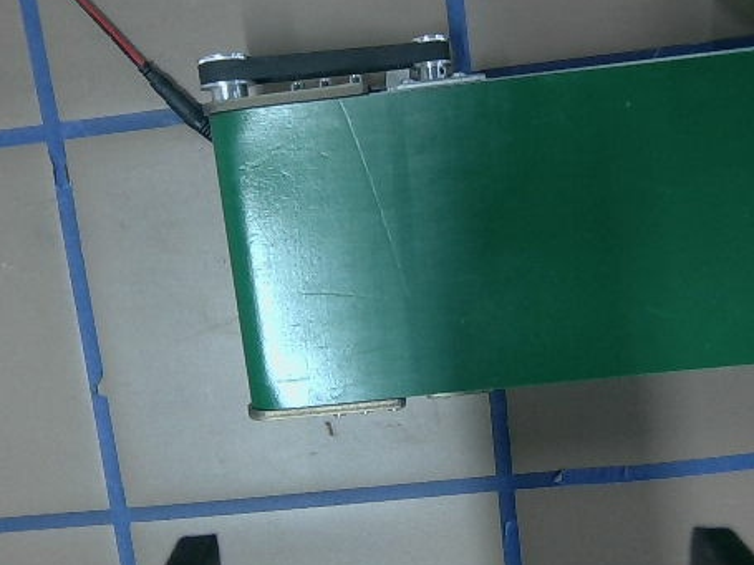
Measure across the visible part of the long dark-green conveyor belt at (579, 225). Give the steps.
Real size ≈ 14.7 cm
Opposite edges: (562, 72), (596, 376)
Size in the image = √((596 - 562)² + (376 - 72)²) = 306 px
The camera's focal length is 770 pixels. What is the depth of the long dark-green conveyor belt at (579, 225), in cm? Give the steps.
Distance = focal length · real size / size in the image = 770 · 14.7 / 306 = 37.0 cm
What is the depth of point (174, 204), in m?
0.447
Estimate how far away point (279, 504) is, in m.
0.473
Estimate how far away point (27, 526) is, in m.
0.484
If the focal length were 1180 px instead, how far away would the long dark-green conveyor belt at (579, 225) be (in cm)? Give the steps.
Distance = focal length · real size / size in the image = 1180 · 14.7 / 306 = 56.7 cm
